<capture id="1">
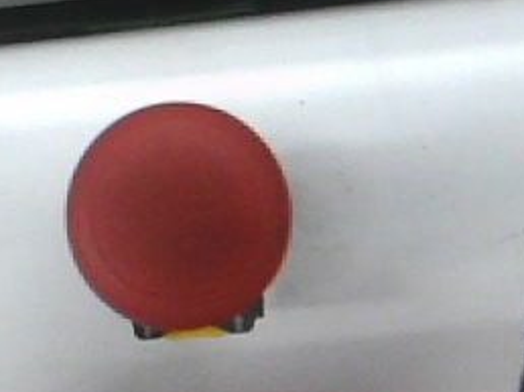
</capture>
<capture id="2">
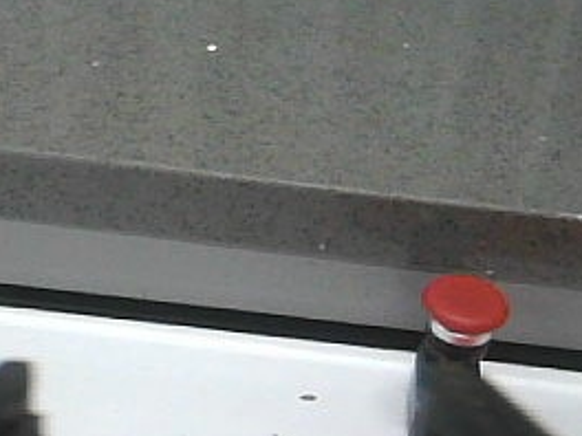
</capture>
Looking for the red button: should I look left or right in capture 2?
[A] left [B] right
B
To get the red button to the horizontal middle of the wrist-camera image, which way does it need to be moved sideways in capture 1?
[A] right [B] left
A
